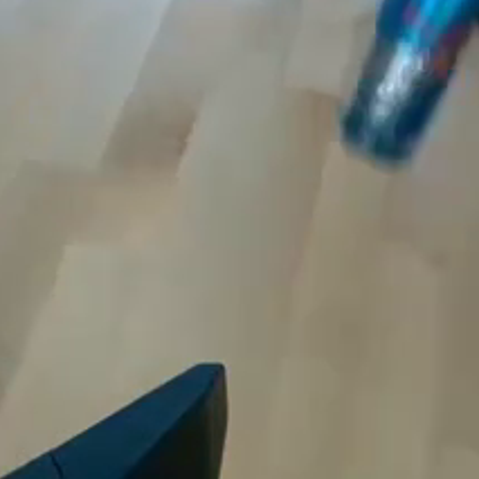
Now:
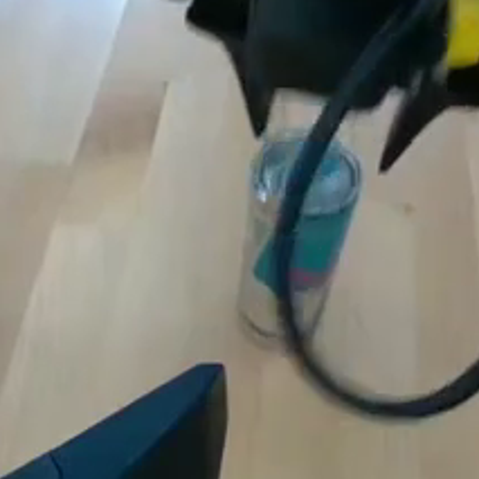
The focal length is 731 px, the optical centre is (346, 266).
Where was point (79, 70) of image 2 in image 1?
[116, 67]
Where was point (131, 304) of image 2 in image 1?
[139, 339]
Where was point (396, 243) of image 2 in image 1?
[425, 299]
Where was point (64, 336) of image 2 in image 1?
[65, 367]
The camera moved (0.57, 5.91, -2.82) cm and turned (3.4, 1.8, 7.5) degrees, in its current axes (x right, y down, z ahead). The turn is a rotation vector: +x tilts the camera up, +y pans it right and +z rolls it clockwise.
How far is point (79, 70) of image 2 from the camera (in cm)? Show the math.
Match in image 1: (116, 67)
Lens distortion: small
With the camera's turn undone = (116, 67) rotated by (-3.4, -1.8, -7.5) degrees = (72, 144)
Shift in y = 144 − 70 = 74 px
Pixels from centre = 144 − 266 = -122 px
Depth = (focal length × move down − pixels from centre × move ahead) ÷ shift = (731 × 5.91 − (-122) × (-2.82)) ÷ 74 = (4320.21 − 344.04) ÷ 74 = 3976.17 ÷ 74 = 53.7 cm
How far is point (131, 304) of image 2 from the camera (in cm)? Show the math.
Match in image 1: (139, 339)
Lens distortion: small
With the camera's turn undone = (139, 339) rotated by (-3.4, -1.8, -7.5) degrees = (126, 412)
Shift in y = 412 − 304 = 108 px
Pixels from centre = 412 − 266 = 146 px
Depth = (focal length × move down − pixels from centre × move ahead) ÷ shift = (731 × 5.91 − 146 × (-2.82)) ÷ 108 = (4320.21 − (-411.72)) ÷ 108 = 4731.93 ÷ 108 = 43.8 cm
